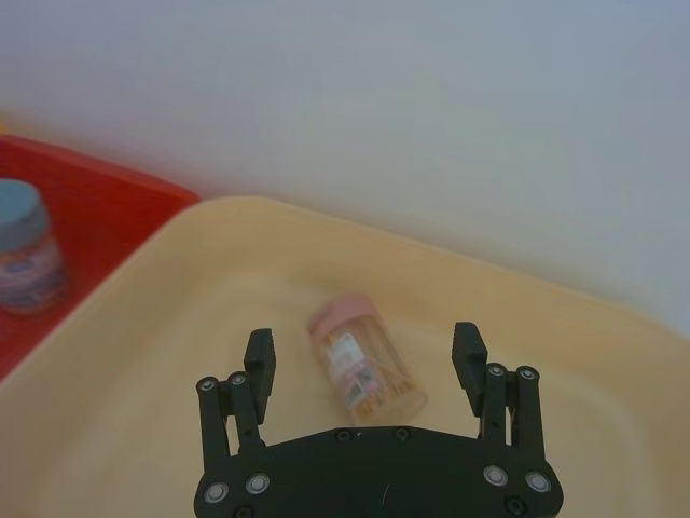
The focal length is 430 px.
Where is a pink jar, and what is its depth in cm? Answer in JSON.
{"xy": [364, 373], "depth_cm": 25.0}
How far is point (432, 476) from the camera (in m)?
0.103
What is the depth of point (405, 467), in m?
0.105
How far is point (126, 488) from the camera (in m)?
0.221
